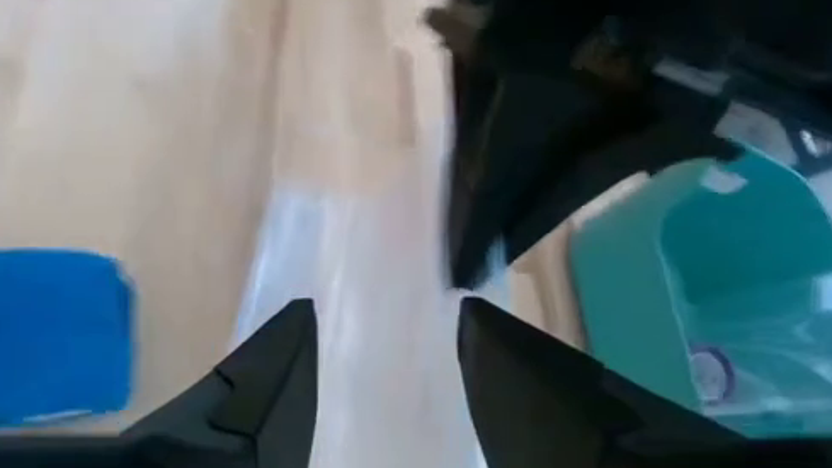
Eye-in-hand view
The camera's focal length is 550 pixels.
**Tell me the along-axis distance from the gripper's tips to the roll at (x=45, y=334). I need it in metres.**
Around 0.056 metres.

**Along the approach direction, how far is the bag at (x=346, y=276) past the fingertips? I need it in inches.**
Around 7.3 inches.

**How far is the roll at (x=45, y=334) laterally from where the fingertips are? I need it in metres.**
0.102 metres left.

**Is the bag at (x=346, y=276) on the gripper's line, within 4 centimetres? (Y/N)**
N.

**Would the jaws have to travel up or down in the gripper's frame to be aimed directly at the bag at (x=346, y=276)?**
Down.

